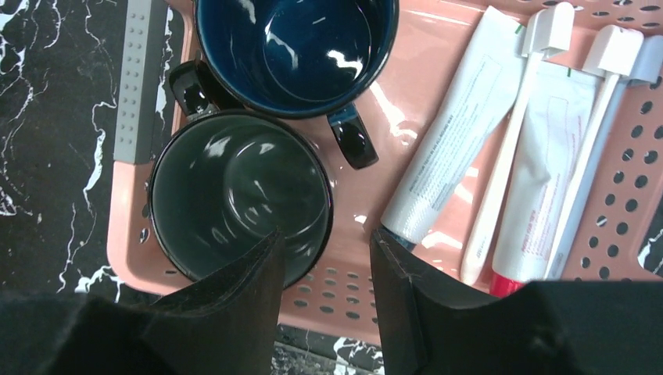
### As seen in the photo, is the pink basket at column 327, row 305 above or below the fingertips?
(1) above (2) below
2

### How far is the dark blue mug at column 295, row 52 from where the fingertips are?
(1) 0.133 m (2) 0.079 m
1

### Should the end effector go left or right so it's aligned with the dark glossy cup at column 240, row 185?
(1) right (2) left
2

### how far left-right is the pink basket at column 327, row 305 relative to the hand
0.005 m right.

